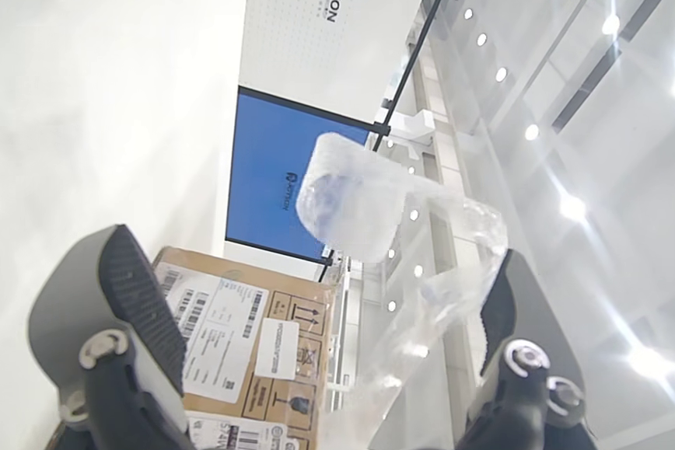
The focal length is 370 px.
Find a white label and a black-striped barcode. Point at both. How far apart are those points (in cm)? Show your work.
White label: at (281, 336), depth ≈ 29.2 cm
Black-striped barcode: at (257, 298), depth ≈ 31.0 cm
Gap across the image ≈ 3.5 cm
Depth gap = 31.0 - 29.2 = 1.8 cm
Distance = sqrt(gap across the image^2 + depth gap^2) = sqrt(3.5^2 + 1.8^2) = 3.9 cm
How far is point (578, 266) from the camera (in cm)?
477.1
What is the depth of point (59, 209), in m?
0.17
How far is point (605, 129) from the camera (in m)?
4.57
